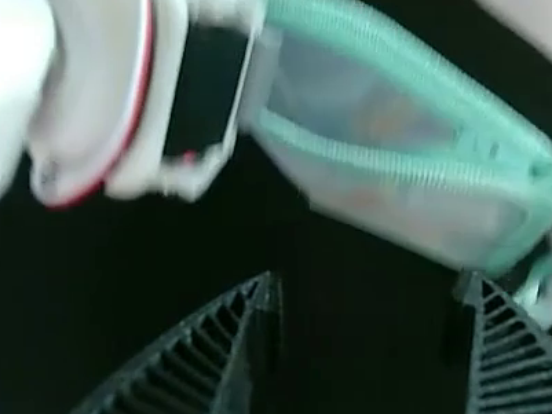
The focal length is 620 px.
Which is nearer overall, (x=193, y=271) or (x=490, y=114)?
(x=490, y=114)

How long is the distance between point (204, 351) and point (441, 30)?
43.3cm

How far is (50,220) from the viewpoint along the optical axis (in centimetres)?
38.7

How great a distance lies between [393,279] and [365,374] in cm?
6.2

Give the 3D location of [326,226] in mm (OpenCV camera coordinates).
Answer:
(33, 12, 401)

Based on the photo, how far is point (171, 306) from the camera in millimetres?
370

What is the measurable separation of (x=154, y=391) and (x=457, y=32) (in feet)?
1.477

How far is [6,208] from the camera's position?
0.388 meters

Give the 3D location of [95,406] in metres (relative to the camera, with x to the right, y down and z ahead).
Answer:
(-0.027, 0.029, 0.095)

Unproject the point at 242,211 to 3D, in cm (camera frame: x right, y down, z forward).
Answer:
(-2.1, 0.3, 40.1)

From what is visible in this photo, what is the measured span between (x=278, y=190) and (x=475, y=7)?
0.237m

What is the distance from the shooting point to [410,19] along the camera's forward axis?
48.8cm

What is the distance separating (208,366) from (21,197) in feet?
1.056

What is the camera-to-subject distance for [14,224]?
0.383 metres

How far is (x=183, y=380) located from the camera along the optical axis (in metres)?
0.103

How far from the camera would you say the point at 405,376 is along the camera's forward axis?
363mm

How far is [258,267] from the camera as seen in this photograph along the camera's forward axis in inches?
15.17

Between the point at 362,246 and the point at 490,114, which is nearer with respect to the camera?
the point at 490,114

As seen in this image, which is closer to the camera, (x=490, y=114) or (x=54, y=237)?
(x=490, y=114)

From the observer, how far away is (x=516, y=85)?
0.464 meters

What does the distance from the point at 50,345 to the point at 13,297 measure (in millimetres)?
36
